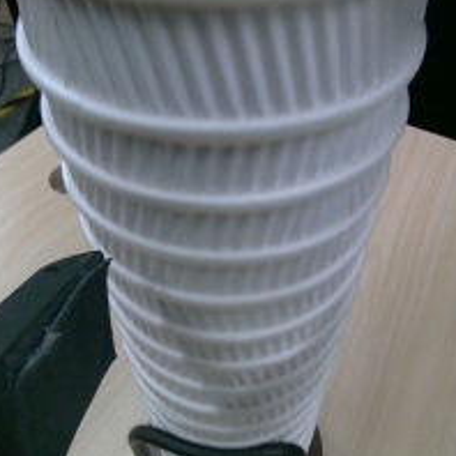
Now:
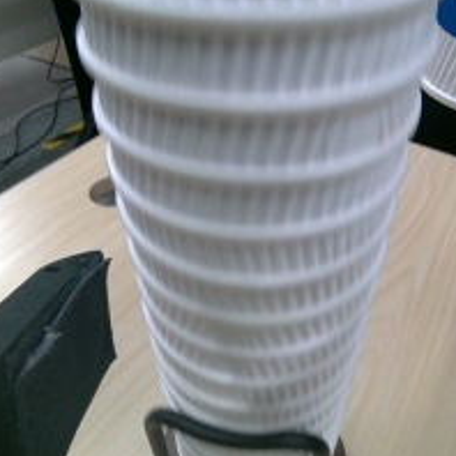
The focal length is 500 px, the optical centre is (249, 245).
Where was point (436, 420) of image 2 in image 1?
[403, 396]
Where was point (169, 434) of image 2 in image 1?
[151, 440]
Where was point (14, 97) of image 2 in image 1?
out of view
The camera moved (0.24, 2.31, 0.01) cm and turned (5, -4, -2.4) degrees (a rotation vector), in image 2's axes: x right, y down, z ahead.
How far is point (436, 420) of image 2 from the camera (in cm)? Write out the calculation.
In image 1: (403, 396)
Lens distortion: small
Corrected for the turn = (403, 396) rotated by (-5, 4, 2.4) degrees = (440, 457)
Disparity in y = 457 - 420 = 37 px
Pixels from centre = 457 - 245 = 212 px
Depth = (focal length * move down - pixels from centre * move ahead) / disparity = (500 * 2.31 - 212 * 0.01) / 37 = (1155 - 2.12) / 37 = 1152.88 / 37 = 31.2 cm
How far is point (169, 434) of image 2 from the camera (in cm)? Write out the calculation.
In image 1: (151, 440)
Lens distortion: small
Corrected for the turn = (151, 440) rotated by (-5, 4, 2.4) degrees = (175, 486)
Disparity in y = 486 - 434 = 52 px
Pixels from centre = 486 - 245 = 241 px
Depth = (focal length * move down - pixels from centre * move ahead) / disparity = (500 * 2.31 - 241 * 0.01) / 52 = (1155 - 2.41) / 52 = 1152.59 / 52 = 22.2 cm
